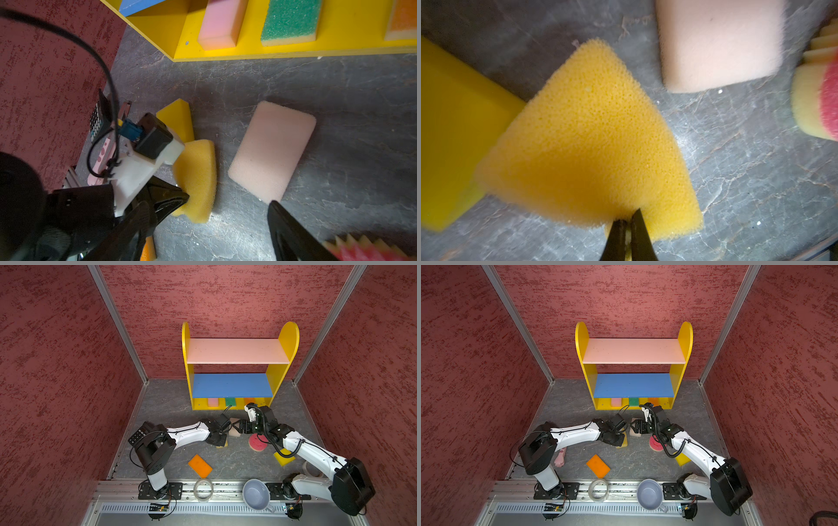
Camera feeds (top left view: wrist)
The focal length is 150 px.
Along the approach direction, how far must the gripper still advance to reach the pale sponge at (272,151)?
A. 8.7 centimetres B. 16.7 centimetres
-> A
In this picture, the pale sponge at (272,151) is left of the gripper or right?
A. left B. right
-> B
